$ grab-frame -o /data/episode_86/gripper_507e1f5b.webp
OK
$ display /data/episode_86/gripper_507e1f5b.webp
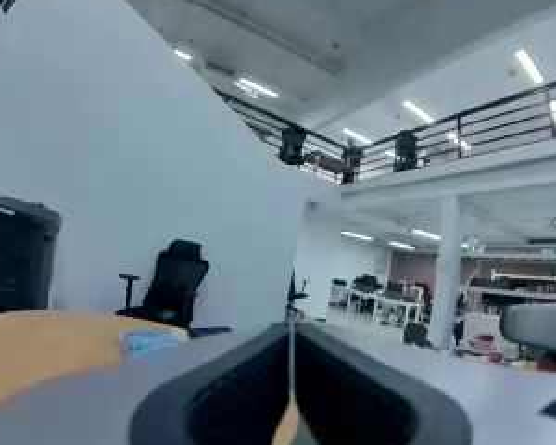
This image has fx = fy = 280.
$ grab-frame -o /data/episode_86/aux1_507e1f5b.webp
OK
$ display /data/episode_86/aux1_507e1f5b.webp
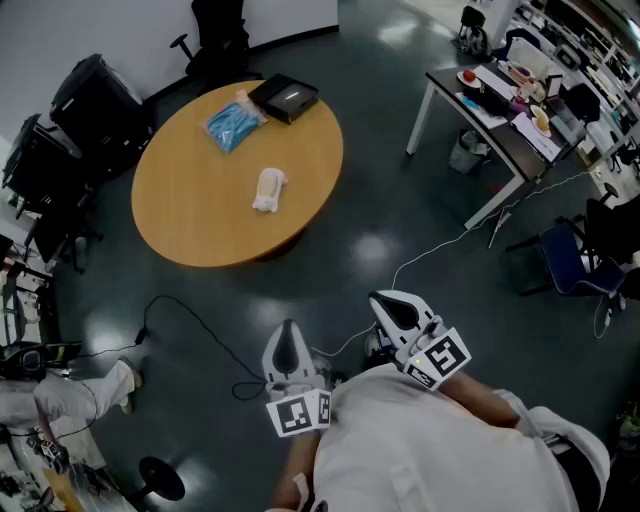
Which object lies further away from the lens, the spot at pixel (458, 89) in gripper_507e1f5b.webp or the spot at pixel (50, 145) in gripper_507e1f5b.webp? The spot at pixel (458, 89) in gripper_507e1f5b.webp is the more distant one.
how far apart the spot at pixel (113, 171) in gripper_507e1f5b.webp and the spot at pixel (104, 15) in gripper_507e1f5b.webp Looks like 1.68 meters.
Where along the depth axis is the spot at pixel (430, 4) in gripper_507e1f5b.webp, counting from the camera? It's roughly 3.62 meters from the lens.
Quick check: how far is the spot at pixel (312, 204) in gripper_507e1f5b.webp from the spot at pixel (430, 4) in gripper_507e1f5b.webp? Close to 4.53 meters.
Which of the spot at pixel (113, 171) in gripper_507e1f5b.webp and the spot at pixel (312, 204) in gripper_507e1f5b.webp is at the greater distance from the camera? The farther one is the spot at pixel (312, 204) in gripper_507e1f5b.webp.
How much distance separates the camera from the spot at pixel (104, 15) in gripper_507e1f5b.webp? 2.19 meters or so.
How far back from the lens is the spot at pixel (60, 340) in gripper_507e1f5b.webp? The camera is 0.74 meters from the spot at pixel (60, 340) in gripper_507e1f5b.webp.
